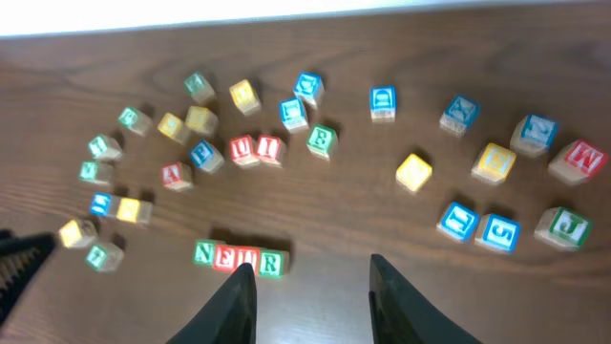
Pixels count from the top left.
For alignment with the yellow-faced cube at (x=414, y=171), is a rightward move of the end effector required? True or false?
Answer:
true
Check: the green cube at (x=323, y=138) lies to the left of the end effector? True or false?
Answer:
false
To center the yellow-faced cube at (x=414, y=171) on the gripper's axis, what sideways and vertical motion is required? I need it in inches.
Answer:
5 inches to the right, 3 inches down
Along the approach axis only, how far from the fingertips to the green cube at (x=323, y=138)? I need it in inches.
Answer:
12 inches
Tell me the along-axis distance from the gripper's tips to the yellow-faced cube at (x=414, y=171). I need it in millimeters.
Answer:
253 millimeters
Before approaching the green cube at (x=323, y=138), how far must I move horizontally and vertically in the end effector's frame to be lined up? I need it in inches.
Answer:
1 inch to the right, 2 inches down
